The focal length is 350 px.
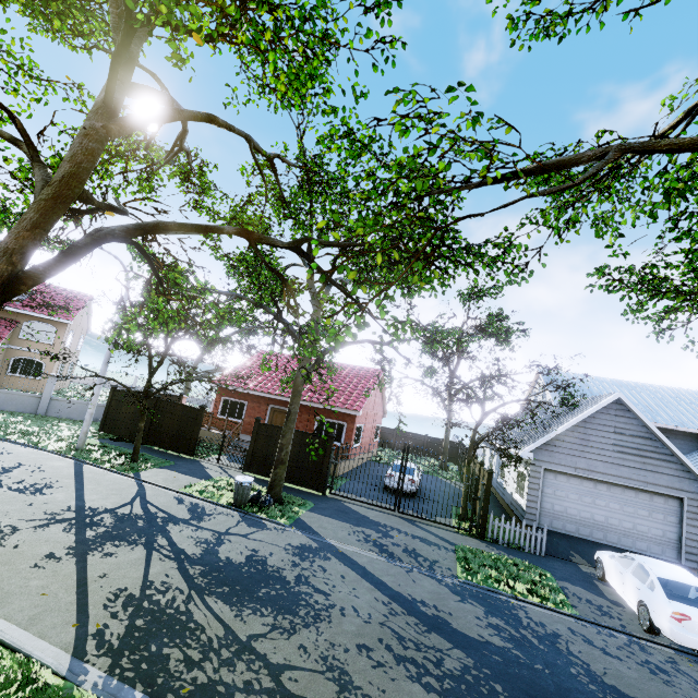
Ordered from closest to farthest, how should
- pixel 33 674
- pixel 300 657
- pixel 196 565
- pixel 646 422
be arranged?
pixel 33 674, pixel 300 657, pixel 196 565, pixel 646 422

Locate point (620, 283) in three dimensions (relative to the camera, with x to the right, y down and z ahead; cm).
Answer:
(689, -168, 888)

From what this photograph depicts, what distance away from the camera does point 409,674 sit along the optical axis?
19.3ft

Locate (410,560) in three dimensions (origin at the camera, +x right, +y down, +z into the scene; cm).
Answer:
(187, 641, 1060)

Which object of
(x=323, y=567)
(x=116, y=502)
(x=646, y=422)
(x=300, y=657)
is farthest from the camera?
(x=646, y=422)

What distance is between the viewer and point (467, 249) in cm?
723

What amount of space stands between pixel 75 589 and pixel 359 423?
1700 centimetres

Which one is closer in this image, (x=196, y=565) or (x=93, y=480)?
(x=196, y=565)

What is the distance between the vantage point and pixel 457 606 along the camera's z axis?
841 cm

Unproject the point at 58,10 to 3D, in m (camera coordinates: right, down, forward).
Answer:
(-6.74, -7.85, 8.09)

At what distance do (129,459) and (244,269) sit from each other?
390 inches

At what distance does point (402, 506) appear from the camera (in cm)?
1584

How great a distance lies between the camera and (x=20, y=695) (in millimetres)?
4270

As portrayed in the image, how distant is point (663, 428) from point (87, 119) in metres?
28.8

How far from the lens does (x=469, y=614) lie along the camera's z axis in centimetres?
817

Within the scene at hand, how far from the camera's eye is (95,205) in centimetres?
657

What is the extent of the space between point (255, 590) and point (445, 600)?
4643 millimetres

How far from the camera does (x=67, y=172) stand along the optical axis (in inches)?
226

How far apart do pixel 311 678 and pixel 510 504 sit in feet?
50.7

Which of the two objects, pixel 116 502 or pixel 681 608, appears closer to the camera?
pixel 681 608

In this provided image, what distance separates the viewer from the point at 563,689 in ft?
20.5

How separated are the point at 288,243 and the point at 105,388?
1802 inches

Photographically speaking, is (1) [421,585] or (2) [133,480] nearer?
(1) [421,585]
